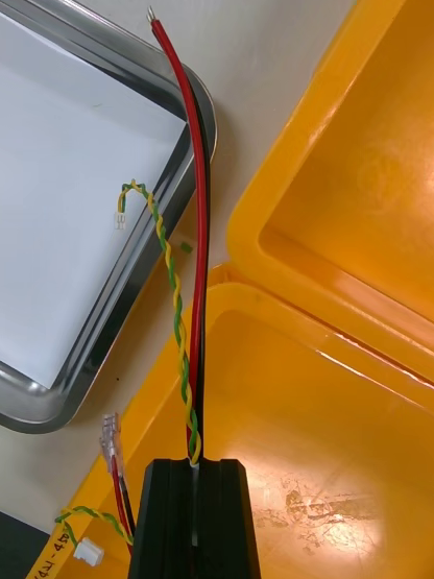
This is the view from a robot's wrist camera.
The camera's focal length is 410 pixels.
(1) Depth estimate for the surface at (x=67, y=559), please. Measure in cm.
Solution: 27.0 cm.
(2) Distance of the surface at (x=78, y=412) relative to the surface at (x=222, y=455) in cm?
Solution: The distance is about 11.3 cm.
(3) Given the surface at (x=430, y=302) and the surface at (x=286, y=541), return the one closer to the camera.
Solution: The closer one is the surface at (x=430, y=302).
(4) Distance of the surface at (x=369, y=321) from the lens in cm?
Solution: The camera is 20.8 cm from the surface at (x=369, y=321).
